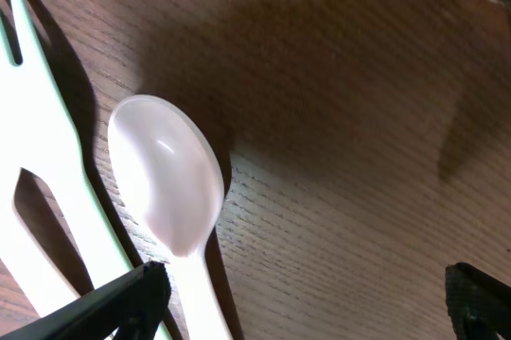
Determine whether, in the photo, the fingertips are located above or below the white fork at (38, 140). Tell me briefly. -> In the photo, the fingertips are below the white fork at (38, 140).
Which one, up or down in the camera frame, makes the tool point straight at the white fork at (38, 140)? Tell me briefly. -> Up, in the camera frame.
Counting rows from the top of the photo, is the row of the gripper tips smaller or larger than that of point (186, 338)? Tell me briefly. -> The row number is smaller for the gripper tips.
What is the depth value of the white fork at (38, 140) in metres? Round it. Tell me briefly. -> Close to 0.09 m.
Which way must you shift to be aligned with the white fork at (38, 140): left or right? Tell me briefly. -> The white fork at (38, 140)? left.
